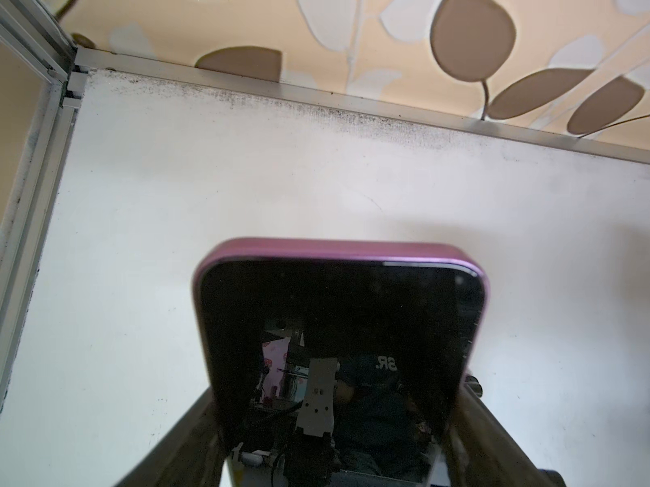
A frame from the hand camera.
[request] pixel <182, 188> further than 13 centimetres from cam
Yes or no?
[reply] yes
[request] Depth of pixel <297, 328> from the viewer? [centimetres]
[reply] approx. 7.3 centimetres
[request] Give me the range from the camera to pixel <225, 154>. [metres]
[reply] approx. 0.291 metres
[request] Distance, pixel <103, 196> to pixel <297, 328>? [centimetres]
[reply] approx. 28.8 centimetres
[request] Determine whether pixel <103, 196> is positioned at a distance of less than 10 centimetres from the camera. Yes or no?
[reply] no
